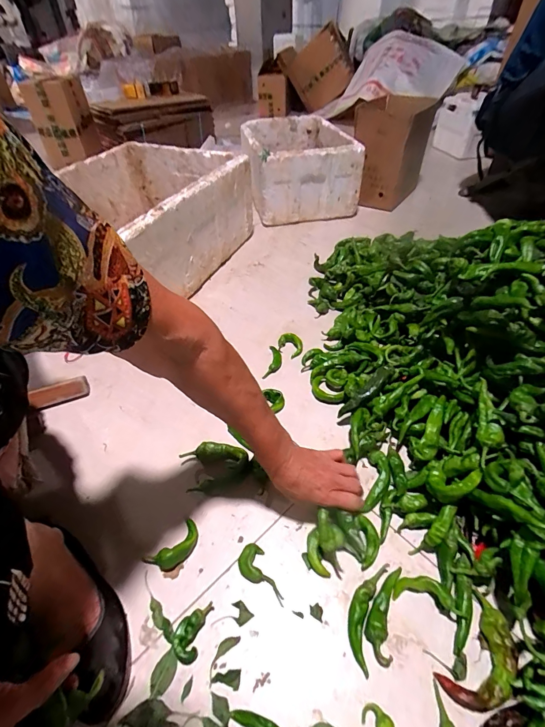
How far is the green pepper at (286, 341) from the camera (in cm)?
77.9
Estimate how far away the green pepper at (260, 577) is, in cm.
46.6
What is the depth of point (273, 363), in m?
0.74
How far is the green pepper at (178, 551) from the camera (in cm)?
49.2
